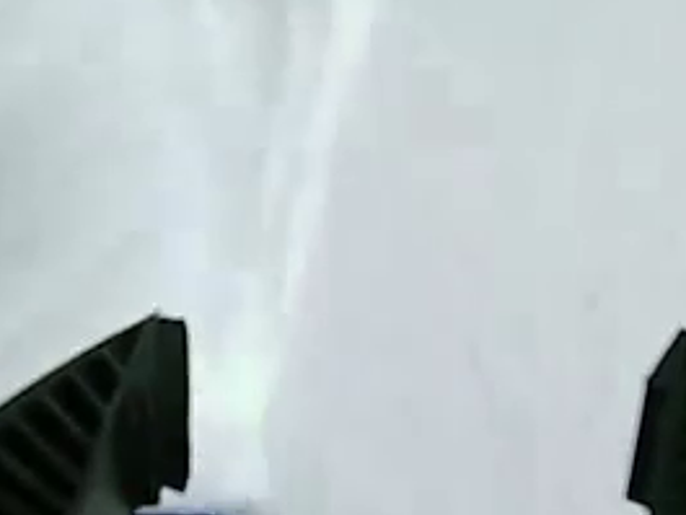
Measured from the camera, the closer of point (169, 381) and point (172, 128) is point (169, 381).
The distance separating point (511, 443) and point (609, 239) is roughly 0.066 m.
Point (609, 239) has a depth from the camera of 0.349 m.
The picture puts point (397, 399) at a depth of 0.337 m.
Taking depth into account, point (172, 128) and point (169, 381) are 0.206 m apart.
